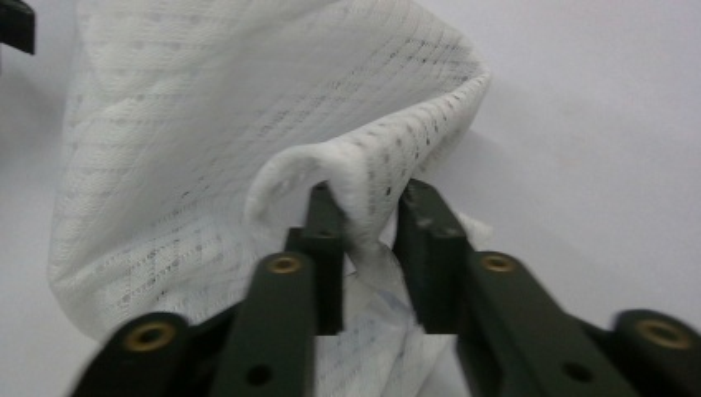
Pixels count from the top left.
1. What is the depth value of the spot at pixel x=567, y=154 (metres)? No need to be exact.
0.16 m
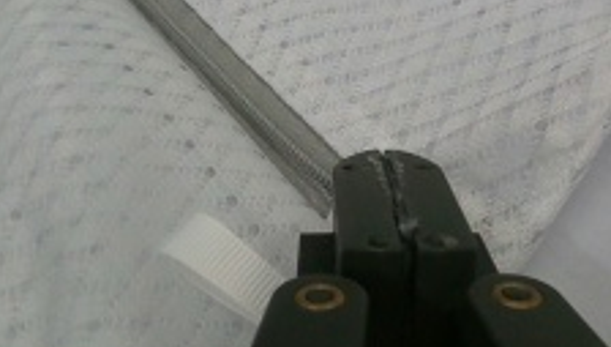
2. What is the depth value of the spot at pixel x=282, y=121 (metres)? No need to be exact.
0.12 m
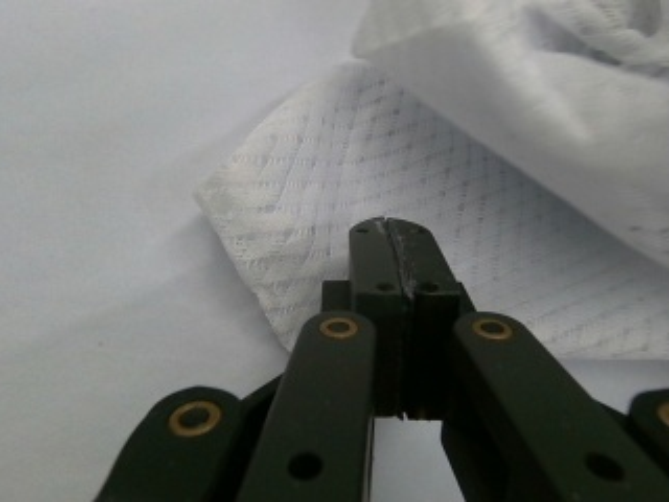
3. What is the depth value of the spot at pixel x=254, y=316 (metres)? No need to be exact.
0.10 m
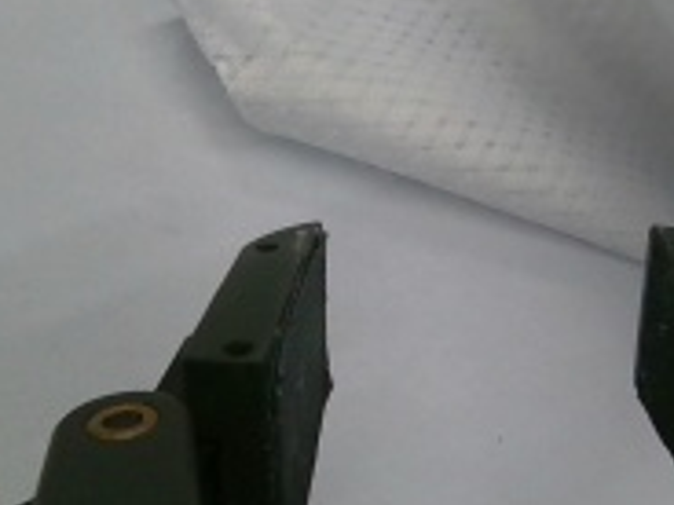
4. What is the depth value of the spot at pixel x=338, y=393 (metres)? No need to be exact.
0.16 m
